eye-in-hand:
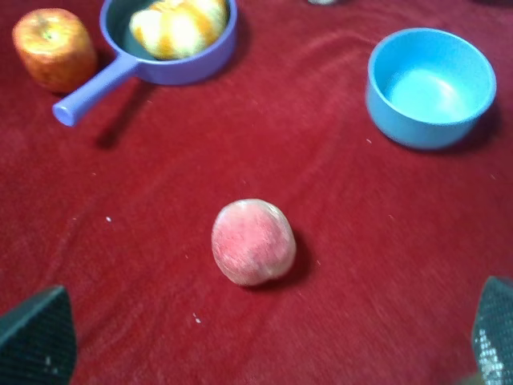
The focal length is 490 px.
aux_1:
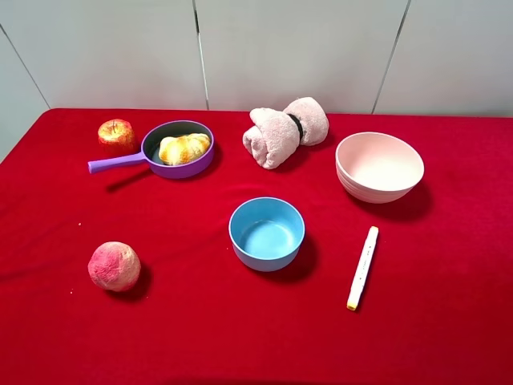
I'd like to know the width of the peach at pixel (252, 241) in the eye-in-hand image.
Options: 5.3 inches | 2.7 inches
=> 2.7 inches
